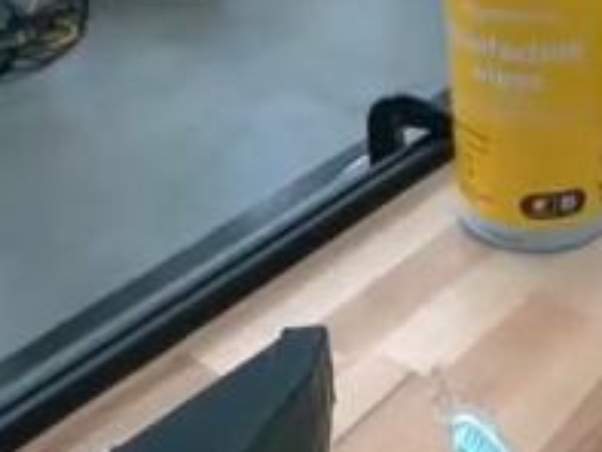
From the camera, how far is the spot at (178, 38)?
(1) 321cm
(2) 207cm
1
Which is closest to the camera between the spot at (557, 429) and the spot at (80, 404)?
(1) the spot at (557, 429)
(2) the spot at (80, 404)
1
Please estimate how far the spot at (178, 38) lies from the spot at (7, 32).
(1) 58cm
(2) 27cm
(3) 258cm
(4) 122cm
1
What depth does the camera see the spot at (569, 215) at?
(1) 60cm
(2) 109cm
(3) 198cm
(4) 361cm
1
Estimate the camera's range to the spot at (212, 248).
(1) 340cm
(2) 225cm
2
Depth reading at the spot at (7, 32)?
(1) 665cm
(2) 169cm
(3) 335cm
3
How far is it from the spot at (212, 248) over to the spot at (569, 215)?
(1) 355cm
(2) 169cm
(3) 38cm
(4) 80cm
2
